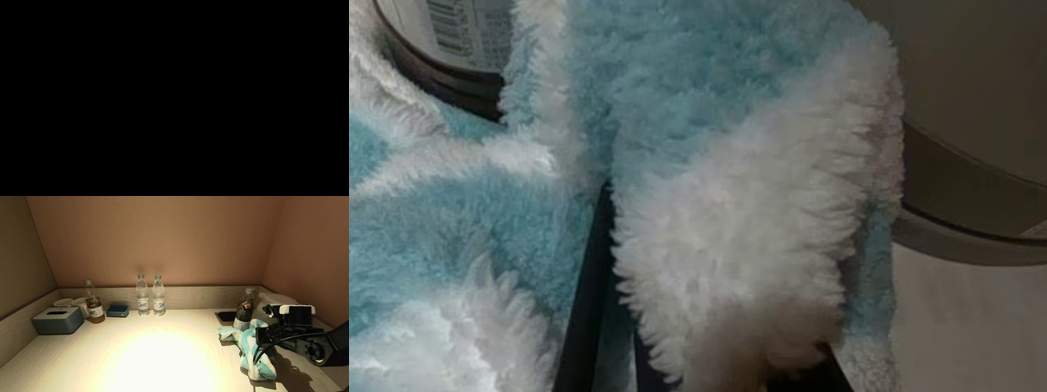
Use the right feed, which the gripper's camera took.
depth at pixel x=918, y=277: 21.9 cm.
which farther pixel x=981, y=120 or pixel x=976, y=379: Pixel x=976, y=379.
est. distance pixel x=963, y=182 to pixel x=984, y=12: 4.9 cm.
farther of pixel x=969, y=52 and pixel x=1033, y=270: Pixel x=1033, y=270.
